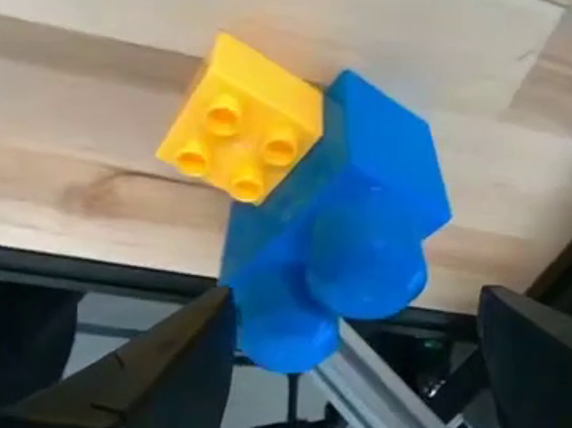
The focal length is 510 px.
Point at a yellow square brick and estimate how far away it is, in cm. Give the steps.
Pixel: (247, 128)
Edges: (216, 185), (280, 66)
Size in pixels = √((280 − 216)² + (185 − 66)²) = 135 px
True size ≈ 3.4 cm
Depth = focal length × true size / size in pixels = 510 × 3.4 / 135 = 12.8 cm
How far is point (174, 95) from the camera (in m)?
0.146
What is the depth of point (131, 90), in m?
0.145
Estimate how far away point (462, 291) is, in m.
0.210
